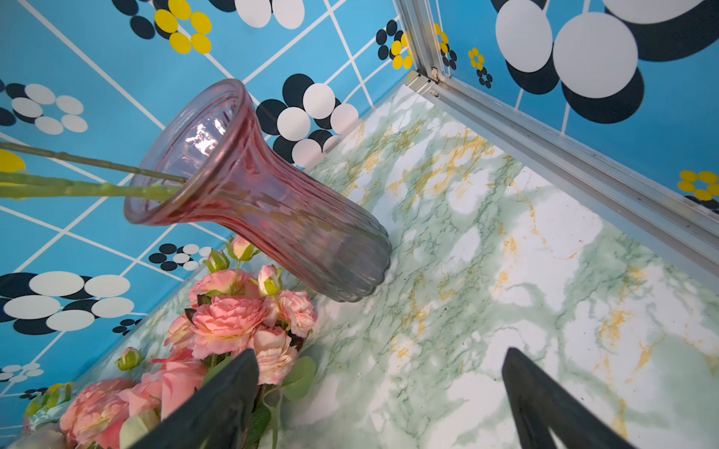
Operator: To approach the bud near (268, 278) from the side facing the stem near (143, 172), do I come in from the left or right, in the camera view?
Robot: Left
Operator: Sweeping the bud near (268, 278) closer to the stem near (143, 172): fingers go on which side of the bud near (268, 278), left or right, in the camera view?
Robot: Right
Operator: If pixel size alone were used to judge real size, would that method underestimate or overestimate the stem near (143, 172) relative to the bud near (268, 278)?
Robot: Overestimate
Operator: At a constant speed, which of the bud near (268, 278) or the stem near (143, 172) would the camera reach sooner if heading straight for it?
Robot: The stem
Operator: To push the vase near (245, 191) off the nearer of the photo's left and right edges, which side of it do I poke, right or left?
Robot: Right
Operator: With sorted(objs, key=lambda o: o.x), would the vase near (245, 191) appear before or after a detection at the image's centre column?
Robot: Before
